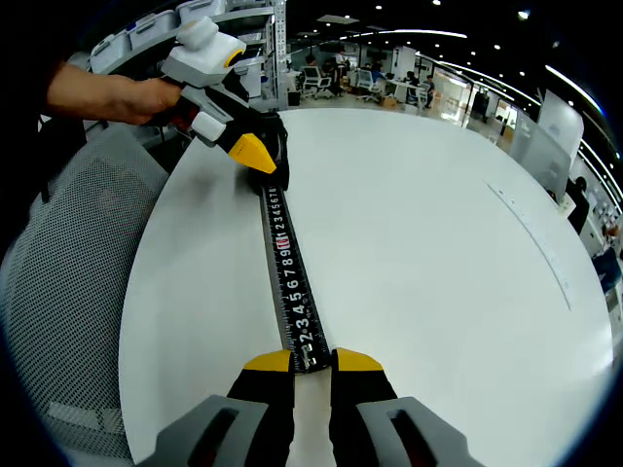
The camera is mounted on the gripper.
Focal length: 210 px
<question>How far into the scene is the spot at pixel x=338, y=263, counting from the camera? (Unit: meters) A rough figure will do. Number only.</question>
<answer>0.17</answer>
<question>Work out how far the blade @ x=288, y=276 is from the camera's viewpoint. (Unit: meters) A rough figure will do. Number only.</question>
<answer>0.15</answer>
<question>From where this photo was taken, how far away is the case @ x=273, y=151? (Unit: meters) A rough figure will do. Number only.</question>
<answer>0.19</answer>
<question>Please report the distance between the lens and the spot at pixel x=338, y=316. (Unit: meters) A rough figure will do. Number only.</question>
<answer>0.15</answer>
<question>How far is the case @ x=273, y=151 located from the blade @ x=288, y=276? (Unit: meters) A rough figure will do. Number only.</question>
<answer>0.13</answer>
<question>What depth does the camera see the spot at pixel x=348, y=182 at? (Unit: meters) A rough figure will do. Number only.</question>
<answer>0.25</answer>
<question>Tell me the distance between the spot at pixel x=414, y=280 and the spot at pixel x=338, y=316. (Unit: meters) A rough figure will do. Number only.</question>
<answer>0.08</answer>
<question>How distant is the spot at pixel x=338, y=263 from the spot at pixel x=348, y=182? (Unit: meters) A rough figure will do. Number only.</question>
<answer>0.12</answer>
